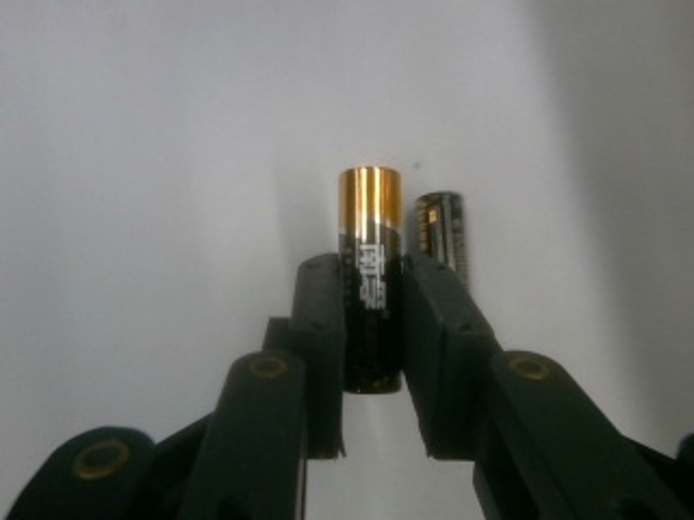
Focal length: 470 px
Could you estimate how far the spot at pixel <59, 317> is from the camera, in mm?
129 mm
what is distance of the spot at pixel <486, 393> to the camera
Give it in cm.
7.1 cm
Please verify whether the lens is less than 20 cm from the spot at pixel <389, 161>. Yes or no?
yes
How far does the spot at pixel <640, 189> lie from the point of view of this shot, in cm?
15.5 cm
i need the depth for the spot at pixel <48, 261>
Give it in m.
0.131 m
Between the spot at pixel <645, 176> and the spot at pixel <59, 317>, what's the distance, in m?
0.185 m
